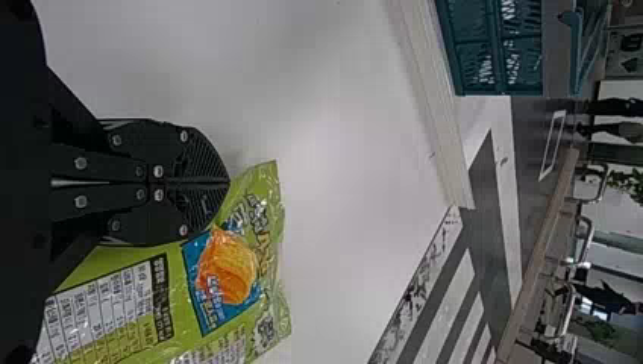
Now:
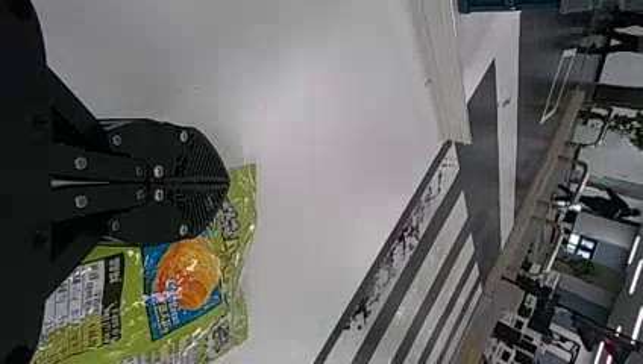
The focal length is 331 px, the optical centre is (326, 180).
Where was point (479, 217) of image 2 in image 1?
[486, 275]
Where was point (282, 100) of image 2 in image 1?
[309, 175]
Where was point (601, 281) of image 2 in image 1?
[622, 345]
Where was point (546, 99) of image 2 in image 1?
[542, 156]
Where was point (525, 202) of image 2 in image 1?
[532, 259]
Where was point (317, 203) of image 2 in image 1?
[336, 266]
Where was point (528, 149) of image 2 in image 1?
[529, 205]
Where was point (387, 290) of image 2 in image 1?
[395, 354]
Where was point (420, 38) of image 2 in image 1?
[424, 116]
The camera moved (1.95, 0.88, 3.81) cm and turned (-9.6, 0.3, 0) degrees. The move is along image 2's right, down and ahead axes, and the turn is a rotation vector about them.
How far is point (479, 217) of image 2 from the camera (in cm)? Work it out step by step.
Match in image 1: (486, 275)
Lens distortion: small
Corrected for the turn = (486, 275) rotated by (9.6, -0.3, 0) degrees = (479, 217)
Disparity in x = 479 − 479 = 0 px, too small to triangulate
Depth by eye ≈ 395.3 cm
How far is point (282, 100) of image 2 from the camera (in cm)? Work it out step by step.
Match in image 1: (309, 175)
Lens distortion: small
Corrected for the turn = (309, 175) rotated by (9.6, -0.3, 0) degrees = (307, 119)
Disparity in x = 307 − 282 = 25 px
Pixels from centre = 307 − 326 = -19 px
Depth = (focal length × move right − pixels from centre × move ahead) / disparity = (331 × 1.95 − (-19) × 3.81) / 25 = (645.45 − (-72.39)) / 25 = 717.84 / 25 = 28.7 cm
